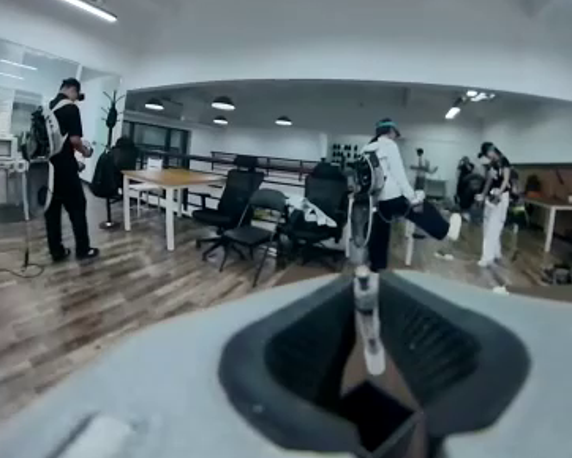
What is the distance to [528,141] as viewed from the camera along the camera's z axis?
10.559ft

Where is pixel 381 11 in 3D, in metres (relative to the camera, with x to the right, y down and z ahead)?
(1.044, -2.664, 1.975)

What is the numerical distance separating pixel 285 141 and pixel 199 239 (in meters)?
3.13

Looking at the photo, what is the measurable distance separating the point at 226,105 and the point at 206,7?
2.13 m

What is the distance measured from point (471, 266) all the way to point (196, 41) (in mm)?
5362

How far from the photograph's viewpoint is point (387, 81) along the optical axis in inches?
87.58

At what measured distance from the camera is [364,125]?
441.3 cm

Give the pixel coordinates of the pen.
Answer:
[367, 327]

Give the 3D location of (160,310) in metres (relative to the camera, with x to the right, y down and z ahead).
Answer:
(-0.960, 0.642, 1.882)

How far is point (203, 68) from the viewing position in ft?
10.82

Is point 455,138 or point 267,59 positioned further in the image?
point 455,138

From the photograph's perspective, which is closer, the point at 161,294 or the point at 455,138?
the point at 161,294

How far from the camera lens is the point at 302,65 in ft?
8.57

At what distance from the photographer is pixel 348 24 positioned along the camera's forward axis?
2204 mm

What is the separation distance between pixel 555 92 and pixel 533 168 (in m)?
2.83

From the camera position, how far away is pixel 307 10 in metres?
2.36

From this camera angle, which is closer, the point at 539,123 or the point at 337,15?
the point at 337,15

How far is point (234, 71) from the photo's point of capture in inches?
120.48
